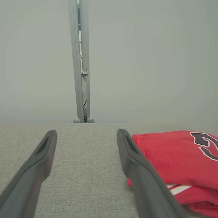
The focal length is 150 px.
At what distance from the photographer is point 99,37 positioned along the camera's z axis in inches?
27.01

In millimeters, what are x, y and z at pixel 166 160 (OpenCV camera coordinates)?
(99, 90, 272)

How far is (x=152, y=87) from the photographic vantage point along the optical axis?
0.791 meters

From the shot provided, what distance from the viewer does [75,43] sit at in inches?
26.80

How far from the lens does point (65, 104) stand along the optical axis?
777mm

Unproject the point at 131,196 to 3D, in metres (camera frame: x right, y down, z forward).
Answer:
(0.039, 0.153, 0.262)

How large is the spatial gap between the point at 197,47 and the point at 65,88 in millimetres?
626

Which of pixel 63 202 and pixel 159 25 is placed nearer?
pixel 63 202

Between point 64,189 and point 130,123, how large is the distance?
32.8 cm

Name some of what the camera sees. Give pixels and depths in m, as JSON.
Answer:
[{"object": "garment", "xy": [194, 163], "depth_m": 0.263}]

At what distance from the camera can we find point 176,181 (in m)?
0.240

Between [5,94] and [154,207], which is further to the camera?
[5,94]

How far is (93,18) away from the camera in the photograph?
65.6 cm

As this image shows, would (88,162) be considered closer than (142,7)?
Yes

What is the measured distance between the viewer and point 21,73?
0.690 m

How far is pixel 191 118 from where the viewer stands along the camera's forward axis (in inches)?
34.45

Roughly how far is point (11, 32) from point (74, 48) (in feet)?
0.940

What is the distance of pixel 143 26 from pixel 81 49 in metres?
0.280
